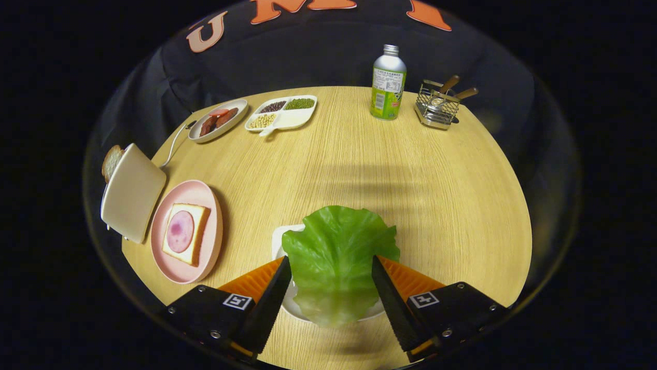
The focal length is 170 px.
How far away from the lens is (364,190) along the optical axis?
0.23 meters

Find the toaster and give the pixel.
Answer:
(133, 192)

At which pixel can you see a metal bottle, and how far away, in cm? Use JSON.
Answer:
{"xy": [388, 83], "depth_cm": 23.8}

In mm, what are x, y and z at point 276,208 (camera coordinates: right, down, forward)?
(-73, 38, 228)

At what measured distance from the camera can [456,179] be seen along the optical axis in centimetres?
22.1

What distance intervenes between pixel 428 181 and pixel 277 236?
0.23 m

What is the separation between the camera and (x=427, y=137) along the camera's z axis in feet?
0.91

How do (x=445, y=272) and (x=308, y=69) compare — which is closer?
(x=445, y=272)

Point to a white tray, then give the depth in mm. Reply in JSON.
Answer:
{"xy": [277, 236], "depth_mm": 196}

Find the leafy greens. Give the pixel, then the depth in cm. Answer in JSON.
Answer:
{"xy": [335, 257], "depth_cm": 13.2}

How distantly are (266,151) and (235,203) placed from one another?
0.402 feet

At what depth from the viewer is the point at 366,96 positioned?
1.280ft

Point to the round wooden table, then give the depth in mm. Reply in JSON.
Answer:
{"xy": [410, 195], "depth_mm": 215}

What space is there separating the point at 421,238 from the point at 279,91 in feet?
1.99

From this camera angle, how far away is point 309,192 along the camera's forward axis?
0.775 feet

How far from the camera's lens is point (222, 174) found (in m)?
0.28

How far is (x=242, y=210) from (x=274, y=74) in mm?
629

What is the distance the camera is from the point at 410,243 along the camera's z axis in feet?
0.59

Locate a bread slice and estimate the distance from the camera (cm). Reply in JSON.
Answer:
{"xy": [198, 217], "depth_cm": 20.4}

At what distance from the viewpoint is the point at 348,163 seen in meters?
0.26

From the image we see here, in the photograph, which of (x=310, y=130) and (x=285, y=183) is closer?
(x=285, y=183)

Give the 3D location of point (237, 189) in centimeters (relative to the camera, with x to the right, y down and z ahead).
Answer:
(-15.3, 0.7, 25.7)

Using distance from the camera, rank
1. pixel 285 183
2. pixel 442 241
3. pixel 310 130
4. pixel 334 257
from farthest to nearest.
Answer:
1. pixel 310 130
2. pixel 285 183
3. pixel 442 241
4. pixel 334 257
